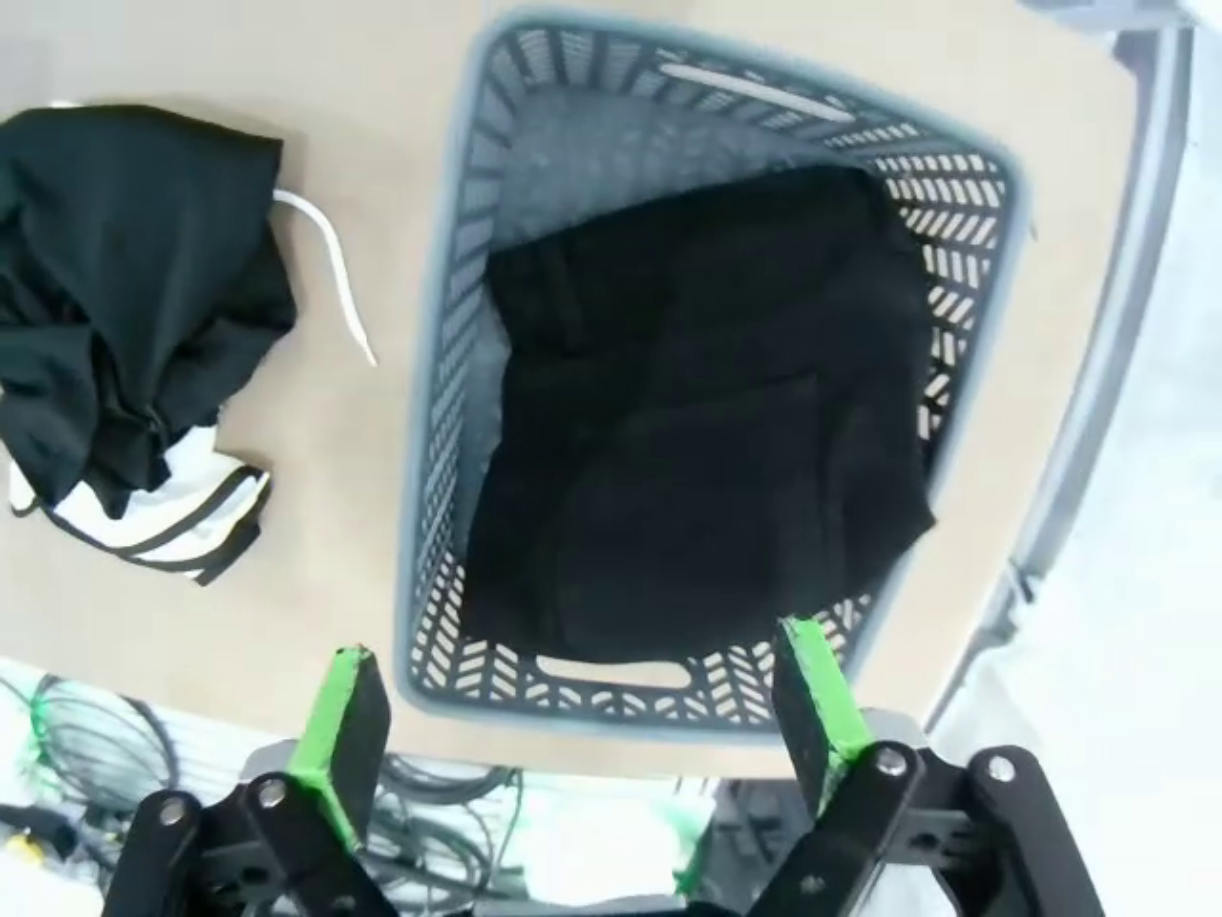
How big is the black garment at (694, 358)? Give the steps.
True size: about 21.5 cm
Endpoints: (693, 191), (697, 653)
Apparent size = sqrt((697 - 693)^2 + (653 - 191)^2) = 462 px
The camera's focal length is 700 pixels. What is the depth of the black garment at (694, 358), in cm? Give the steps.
Distance from the camera = focal length * true size / apparent size = 700 * 21.5 / 462 = 32.6 cm
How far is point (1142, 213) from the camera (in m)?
1.19
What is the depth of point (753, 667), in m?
0.38
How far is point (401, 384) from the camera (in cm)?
37.3
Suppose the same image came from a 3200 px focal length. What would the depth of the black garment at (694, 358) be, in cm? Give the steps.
Distance from the camera = focal length * true size / apparent size = 3200 * 21.5 / 462 = 148.9 cm
